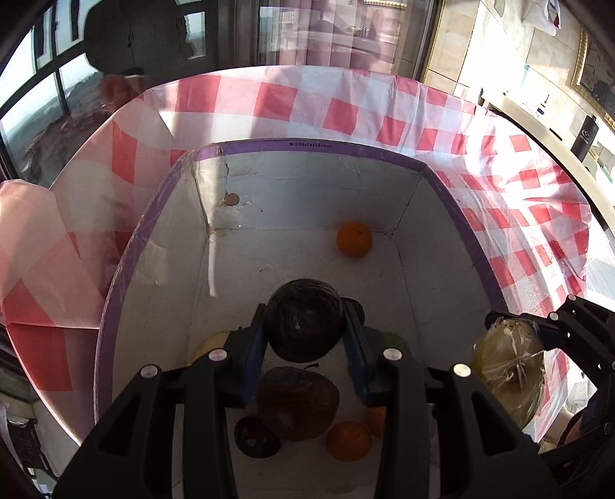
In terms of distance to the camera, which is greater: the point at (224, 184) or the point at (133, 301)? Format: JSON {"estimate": "point at (224, 184)"}
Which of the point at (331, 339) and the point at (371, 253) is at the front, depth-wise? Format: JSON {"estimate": "point at (331, 339)"}
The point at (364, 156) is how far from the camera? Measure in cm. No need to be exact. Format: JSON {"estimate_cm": 22}
